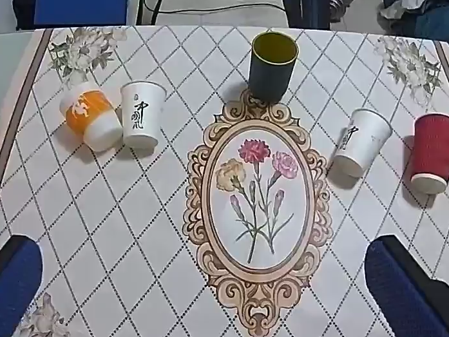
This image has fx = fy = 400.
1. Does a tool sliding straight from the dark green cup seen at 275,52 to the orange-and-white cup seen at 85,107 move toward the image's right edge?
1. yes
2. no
2.
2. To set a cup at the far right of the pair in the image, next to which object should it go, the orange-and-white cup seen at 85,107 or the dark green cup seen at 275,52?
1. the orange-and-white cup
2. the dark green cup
2.
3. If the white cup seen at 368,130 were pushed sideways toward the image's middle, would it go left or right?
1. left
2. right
1.
